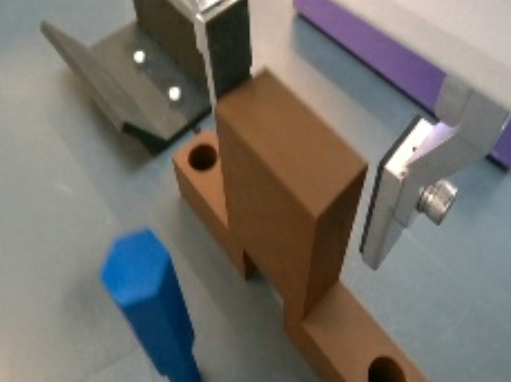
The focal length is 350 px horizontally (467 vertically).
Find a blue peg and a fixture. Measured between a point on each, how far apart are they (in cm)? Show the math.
Blue peg: pixel (157, 311), depth: about 11.7 cm
Fixture: pixel (135, 88), depth: about 28.9 cm
Offset across the image: about 13.8 cm
Depth offset = 28.9 - 11.7 = 17.2 cm
Total distance = sqrt(offset across the image^2 + depth offset^2) = sqrt(13.8^2 + 17.2^2) = 22.1 cm
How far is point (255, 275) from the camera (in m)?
0.227
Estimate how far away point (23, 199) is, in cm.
24.6
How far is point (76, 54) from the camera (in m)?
0.266
